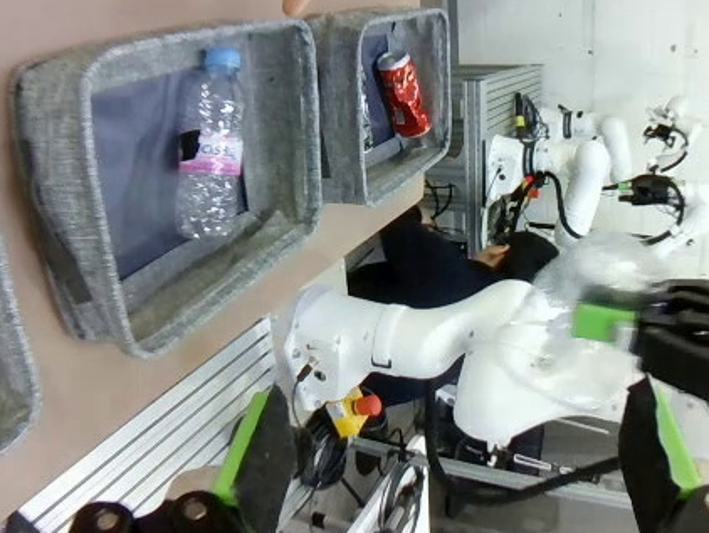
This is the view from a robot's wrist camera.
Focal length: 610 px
Input: Depth estimate for the spot at pixel [106, 212], please. In cm, please.
Output: 46.6
Input: Is the spot at pixel [378, 496] nearer the camera than the spot at pixel [49, 54], or is it the reverse?
Output: spot at pixel [49, 54]
Input: Compute the depth of the spot at pixel [674, 79] in camera coordinates. In cm, please.
Output: 295.4
Input: what depth is the spot at pixel [499, 174] at
In cm, please.
Output: 195.4
Input: Does the spot at pixel [555, 79] lie beyond 700 cm of the camera? (Y/N)
Output: N
Input: How far is the spot at pixel [378, 496] located from the spot at pixel [325, 407]? In cm, please.
Output: 22.8
